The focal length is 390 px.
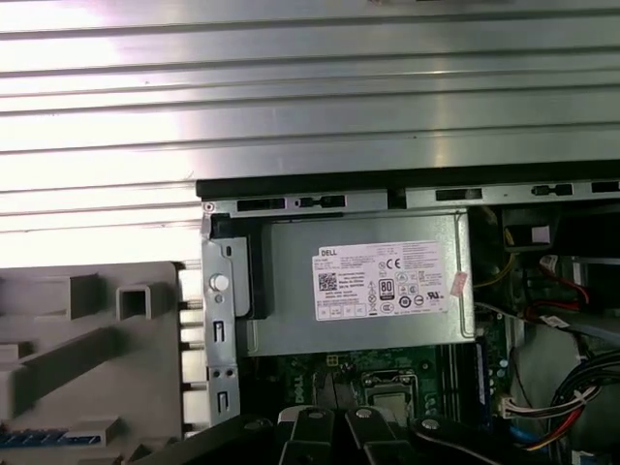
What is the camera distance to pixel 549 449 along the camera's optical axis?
32.4cm

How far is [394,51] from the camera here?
387mm

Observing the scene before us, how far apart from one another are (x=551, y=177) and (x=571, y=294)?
163 mm

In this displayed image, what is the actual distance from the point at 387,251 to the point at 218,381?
11.9 cm

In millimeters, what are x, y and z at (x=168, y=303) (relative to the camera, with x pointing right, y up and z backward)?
(-135, -64, -369)

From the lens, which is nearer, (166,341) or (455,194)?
(455,194)

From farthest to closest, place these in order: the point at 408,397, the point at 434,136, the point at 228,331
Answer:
the point at 434,136
the point at 408,397
the point at 228,331

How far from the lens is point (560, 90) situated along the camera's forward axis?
39.0cm

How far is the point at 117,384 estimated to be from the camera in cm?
36.6

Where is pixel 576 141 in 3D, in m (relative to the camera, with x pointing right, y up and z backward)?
(0.276, 0.099, -0.390)

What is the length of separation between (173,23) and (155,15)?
0.068 ft

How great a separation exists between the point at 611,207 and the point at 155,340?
38.8 cm

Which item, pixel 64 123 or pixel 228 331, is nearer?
pixel 228 331

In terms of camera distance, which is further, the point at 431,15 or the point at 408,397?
the point at 431,15

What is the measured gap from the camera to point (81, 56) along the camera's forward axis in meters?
0.38

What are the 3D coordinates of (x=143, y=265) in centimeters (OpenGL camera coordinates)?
(-15.9, -2.7, -37.0)

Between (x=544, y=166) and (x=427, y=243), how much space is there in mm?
80

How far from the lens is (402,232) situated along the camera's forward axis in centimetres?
22.5

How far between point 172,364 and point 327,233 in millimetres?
238

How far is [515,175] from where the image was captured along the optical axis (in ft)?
0.71

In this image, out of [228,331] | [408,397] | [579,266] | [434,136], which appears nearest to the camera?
[228,331]

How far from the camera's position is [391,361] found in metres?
0.36

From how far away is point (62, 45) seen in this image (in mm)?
381
